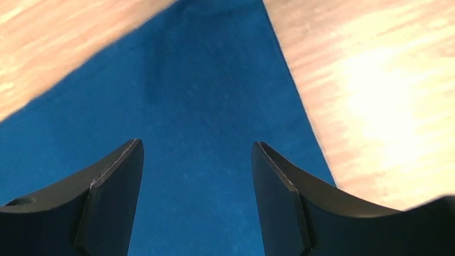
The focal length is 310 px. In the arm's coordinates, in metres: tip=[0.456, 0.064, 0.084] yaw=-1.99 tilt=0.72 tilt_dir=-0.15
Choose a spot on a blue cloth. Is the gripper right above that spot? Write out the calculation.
Blue cloth: pixel (197, 84)
Spot straight below the gripper: (219, 121)
Offset right in the picture ≈ -0.015 m
Offset up in the picture ≈ 0.024 m
Picture right, in the arm's axes = (cos(yaw), sin(yaw)) = (cos(-1.99), sin(-1.99)) = (-0.407, -0.913)
Picture up, in the arm's axes = (-sin(yaw), cos(yaw)) = (0.913, -0.407)
Move = offset right × picture right + offset up × picture up = -0.015 × (-0.407, -0.913) + 0.024 × (0.913, -0.407) = (0.028, 0.004) m
Goal = tip + move = (0.456, 0.064) + (0.028, 0.004) = (0.484, 0.068) m
Distance to move = √(0.028² + 0.004²) = 0.028 m
Lined up (within 0.02 m)? 0.028 ≥ 0.02, so no
